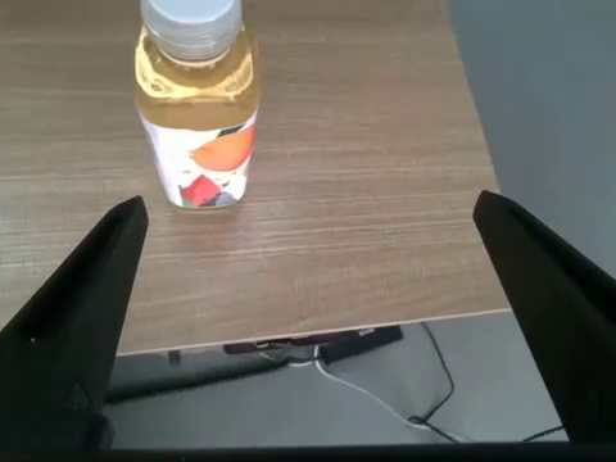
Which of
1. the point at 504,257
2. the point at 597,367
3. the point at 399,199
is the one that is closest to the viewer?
the point at 597,367

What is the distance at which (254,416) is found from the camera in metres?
0.970

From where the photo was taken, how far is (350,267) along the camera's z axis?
0.332 m

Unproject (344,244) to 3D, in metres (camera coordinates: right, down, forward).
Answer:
(0.029, 0.011, 0.337)

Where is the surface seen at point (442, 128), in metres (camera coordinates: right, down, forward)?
(0.121, -0.093, 0.389)

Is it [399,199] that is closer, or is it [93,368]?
[93,368]

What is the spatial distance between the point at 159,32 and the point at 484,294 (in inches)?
11.64

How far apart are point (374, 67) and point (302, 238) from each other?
18.2 centimetres

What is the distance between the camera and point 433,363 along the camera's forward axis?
1.108m

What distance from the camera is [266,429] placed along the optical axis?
0.968 m

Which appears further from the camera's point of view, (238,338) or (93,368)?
(238,338)

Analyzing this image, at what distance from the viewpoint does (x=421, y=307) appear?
33.1 centimetres

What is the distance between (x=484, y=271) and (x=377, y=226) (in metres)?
0.093

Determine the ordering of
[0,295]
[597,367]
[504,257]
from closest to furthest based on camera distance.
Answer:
[597,367], [504,257], [0,295]

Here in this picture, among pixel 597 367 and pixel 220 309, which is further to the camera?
pixel 220 309

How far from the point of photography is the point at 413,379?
1085 millimetres

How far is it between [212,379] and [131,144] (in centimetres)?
76.7

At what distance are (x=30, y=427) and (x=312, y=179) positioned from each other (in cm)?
30.2

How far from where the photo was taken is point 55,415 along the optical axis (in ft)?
0.208

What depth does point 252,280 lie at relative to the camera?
31.5cm

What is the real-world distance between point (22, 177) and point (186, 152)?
0.164 m

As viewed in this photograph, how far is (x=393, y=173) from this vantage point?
14.39 inches

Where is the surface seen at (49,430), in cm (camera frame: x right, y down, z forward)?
(-3.9, 3.0, 6.0)
